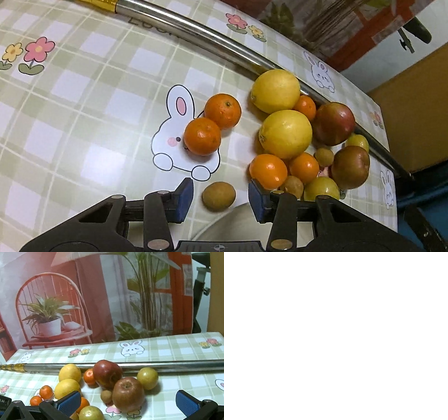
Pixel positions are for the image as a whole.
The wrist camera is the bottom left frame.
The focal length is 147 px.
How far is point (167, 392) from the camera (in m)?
0.30
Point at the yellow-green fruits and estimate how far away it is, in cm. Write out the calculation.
Pixel: (147, 378)
Edges: (142, 368), (155, 387)
Size in the image = sqrt((155 - 142)^2 + (387 - 368)^2) = 23 px
Real size: about 4.9 cm
Distance from the camera = focal length * real size / size in the image = 147 * 4.9 / 23 = 31.3 cm
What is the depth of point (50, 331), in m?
0.70
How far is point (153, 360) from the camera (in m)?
0.40
